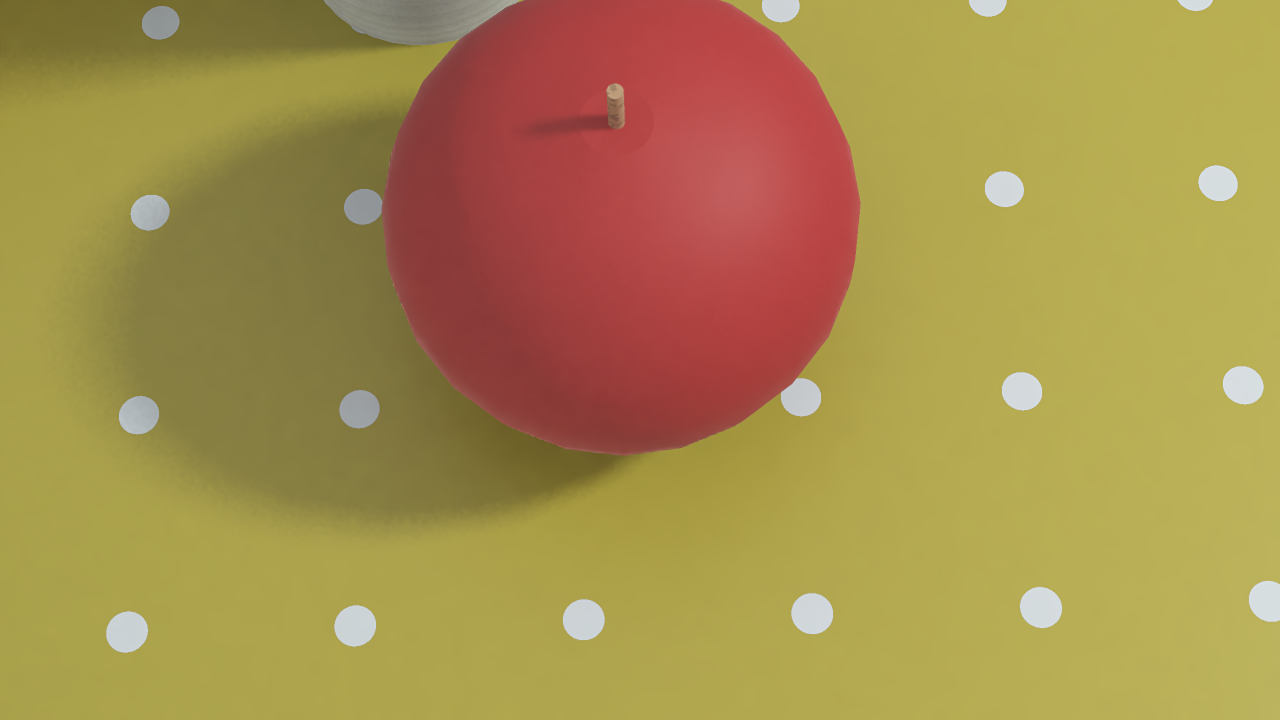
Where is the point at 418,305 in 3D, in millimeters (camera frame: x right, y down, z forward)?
(-35, -9, 350)

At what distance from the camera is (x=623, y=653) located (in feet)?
1.245

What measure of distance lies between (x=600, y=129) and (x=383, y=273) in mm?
84

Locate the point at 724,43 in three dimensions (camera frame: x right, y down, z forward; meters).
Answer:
(0.013, -0.049, 0.344)

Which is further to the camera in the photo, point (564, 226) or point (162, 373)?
point (162, 373)

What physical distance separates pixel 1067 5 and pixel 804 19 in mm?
50

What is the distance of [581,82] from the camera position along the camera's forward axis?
33.6 cm

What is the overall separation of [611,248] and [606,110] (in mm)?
21

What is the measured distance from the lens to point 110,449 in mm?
393

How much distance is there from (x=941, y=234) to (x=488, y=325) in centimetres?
10.4

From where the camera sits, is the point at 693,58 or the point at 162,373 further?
the point at 162,373

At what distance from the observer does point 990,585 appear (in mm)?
383

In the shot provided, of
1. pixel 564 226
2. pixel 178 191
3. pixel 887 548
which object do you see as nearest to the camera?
pixel 564 226

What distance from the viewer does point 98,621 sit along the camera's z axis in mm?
382

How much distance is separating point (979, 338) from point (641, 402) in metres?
0.083

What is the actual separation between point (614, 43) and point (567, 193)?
0.026 m

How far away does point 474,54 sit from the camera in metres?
0.348

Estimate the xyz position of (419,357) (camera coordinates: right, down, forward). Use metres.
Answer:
(-0.040, 0.000, 0.398)

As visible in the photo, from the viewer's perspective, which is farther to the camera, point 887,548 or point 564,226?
point 887,548

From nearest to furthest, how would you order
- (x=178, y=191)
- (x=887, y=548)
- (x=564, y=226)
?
(x=564, y=226) < (x=887, y=548) < (x=178, y=191)

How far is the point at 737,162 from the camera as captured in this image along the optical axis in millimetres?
335

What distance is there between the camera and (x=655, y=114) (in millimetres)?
334

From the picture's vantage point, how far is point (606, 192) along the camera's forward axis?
0.331 m
